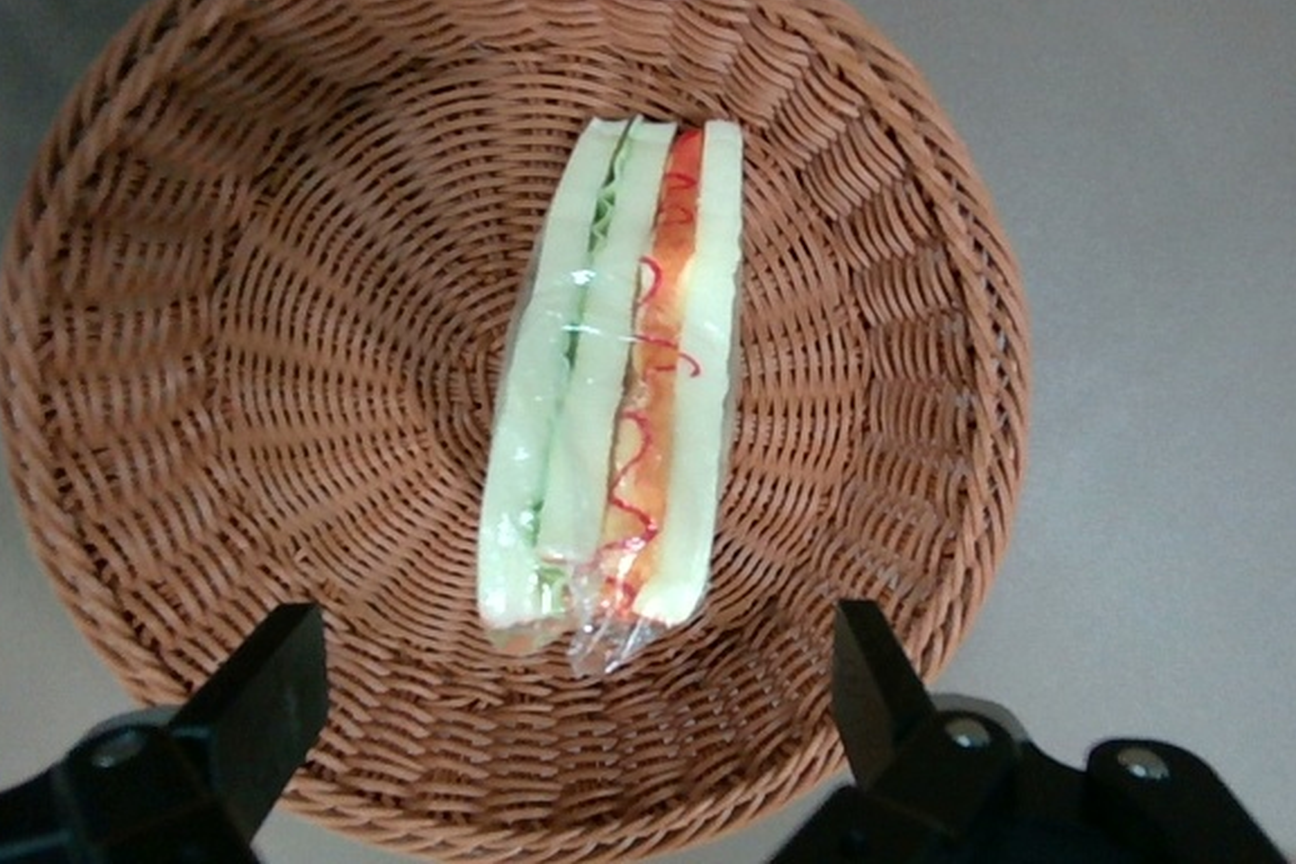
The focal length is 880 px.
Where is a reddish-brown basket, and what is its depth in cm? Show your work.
Pixel: (194, 232)
Edges: (93, 68), (938, 670)
Size in pixels = √((938 − 93)² + (670 − 68)²) = 1038 px
True size ≈ 28.7 cm
Depth = focal length × true size ÷ size in pixels = 880 × 28.7 ÷ 1038 = 24.3 cm
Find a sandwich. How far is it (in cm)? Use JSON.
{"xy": [622, 381], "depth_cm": 20.1}
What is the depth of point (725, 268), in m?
0.22
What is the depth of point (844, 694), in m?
0.14
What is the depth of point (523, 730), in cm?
29.7
